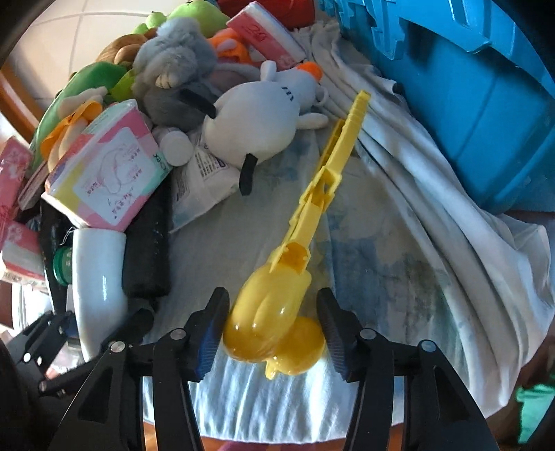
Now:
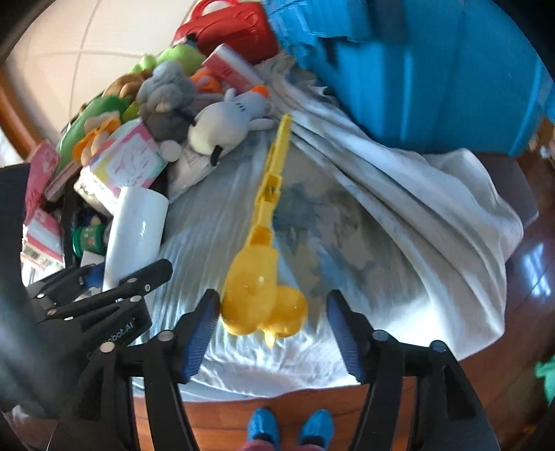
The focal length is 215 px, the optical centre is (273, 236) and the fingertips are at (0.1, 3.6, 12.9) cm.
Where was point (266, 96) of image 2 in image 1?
[319, 79]
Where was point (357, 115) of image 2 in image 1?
[450, 147]
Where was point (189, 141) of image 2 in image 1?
[205, 138]
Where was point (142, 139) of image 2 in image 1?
[134, 136]
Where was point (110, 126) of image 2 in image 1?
[88, 113]
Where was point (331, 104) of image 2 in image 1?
[404, 109]
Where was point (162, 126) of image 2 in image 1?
[165, 107]
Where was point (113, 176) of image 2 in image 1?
[85, 198]
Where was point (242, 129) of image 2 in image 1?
[288, 129]
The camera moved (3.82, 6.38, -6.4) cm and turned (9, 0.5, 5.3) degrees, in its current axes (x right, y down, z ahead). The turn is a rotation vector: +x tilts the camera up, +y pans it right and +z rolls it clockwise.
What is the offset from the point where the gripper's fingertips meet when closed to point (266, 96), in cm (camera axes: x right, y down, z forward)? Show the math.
Match in image 1: (319, 79)
Lens distortion: too large to triangulate
Depth by eye: about 24.6 cm
Right of the camera: about -1.0 cm
Down from the camera: about -19.0 cm
Offset = (right, down, depth) - fingertips = (-1.0, -19.0, 24.6) - (0.1, 3.6, 12.9) = (-1.1, -22.6, 11.7) cm
If I closed now, would that point be between the fingertips? no
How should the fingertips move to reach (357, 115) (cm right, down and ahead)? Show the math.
Match in image 1: (450, 147)
Lens distortion: too large to triangulate
Depth by eye: about 18.5 cm
Right of the camera: about 8.7 cm
Down from the camera: about -12.6 cm
Offset = (right, down, depth) - fingertips = (8.7, -12.6, 18.5) - (0.1, 3.6, 12.9) = (8.6, -16.2, 5.6) cm
If I closed now, would that point be between the fingertips? no
